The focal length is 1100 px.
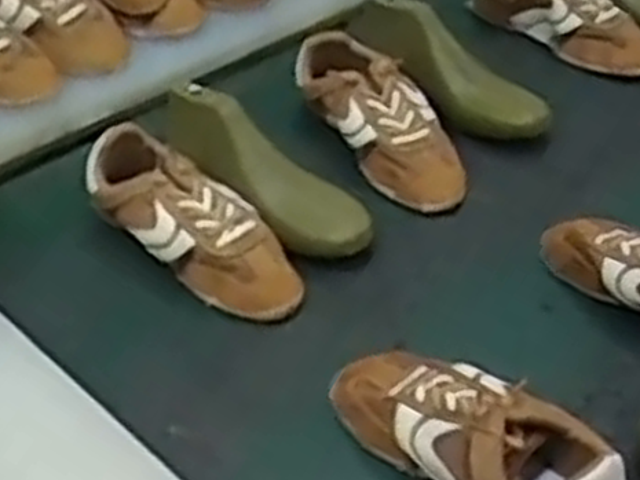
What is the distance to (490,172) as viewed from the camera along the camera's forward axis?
99.9 cm

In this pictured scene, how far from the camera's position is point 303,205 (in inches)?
35.49

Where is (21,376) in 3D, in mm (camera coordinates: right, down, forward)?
(-192, 89, 754)

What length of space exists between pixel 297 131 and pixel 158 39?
182mm

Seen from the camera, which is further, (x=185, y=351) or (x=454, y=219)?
(x=454, y=219)

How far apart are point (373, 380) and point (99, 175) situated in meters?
0.304

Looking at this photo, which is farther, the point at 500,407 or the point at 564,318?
the point at 564,318

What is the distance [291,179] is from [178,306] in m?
0.143

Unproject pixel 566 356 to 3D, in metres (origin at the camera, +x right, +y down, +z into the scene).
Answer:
(0.179, 0.086, 0.789)

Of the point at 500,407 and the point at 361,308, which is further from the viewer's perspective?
the point at 361,308

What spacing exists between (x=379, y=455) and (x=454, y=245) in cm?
23.0

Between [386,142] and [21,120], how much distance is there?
31.0cm

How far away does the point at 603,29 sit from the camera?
1.111 m

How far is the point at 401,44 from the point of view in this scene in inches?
41.81

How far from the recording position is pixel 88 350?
867mm

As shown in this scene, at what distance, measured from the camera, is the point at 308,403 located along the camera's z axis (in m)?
0.785

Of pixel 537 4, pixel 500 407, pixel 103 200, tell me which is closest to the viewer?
pixel 500 407

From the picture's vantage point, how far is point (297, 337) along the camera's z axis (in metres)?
0.834

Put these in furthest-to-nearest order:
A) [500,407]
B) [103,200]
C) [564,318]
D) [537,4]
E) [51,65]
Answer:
1. [537,4]
2. [51,65]
3. [103,200]
4. [564,318]
5. [500,407]

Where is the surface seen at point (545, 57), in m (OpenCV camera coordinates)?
(0.234, -0.191, 1.126)

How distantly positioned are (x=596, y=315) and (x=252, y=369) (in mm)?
264

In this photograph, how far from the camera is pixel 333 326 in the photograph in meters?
0.835

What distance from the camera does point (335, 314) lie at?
843 millimetres
